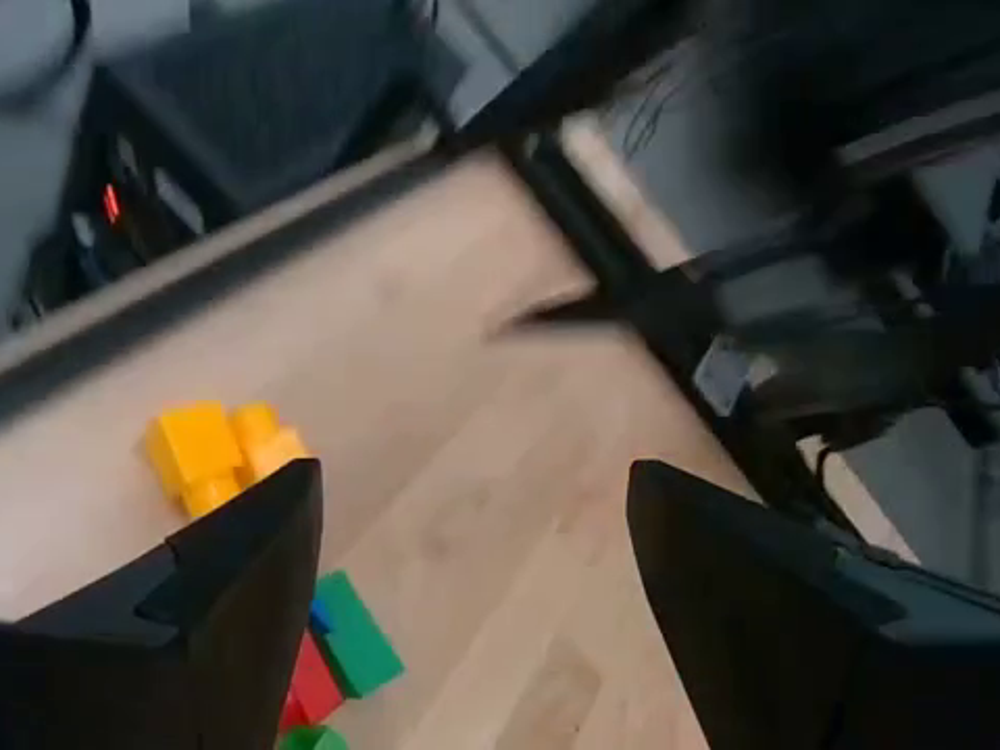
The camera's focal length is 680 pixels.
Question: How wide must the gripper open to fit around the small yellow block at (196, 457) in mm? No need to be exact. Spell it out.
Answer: Forty millimetres.

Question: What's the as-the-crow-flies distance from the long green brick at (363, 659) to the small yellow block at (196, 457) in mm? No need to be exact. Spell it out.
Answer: One hundred thirty-two millimetres.

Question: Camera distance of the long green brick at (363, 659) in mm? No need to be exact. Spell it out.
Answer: Three hundred forty-two millimetres.

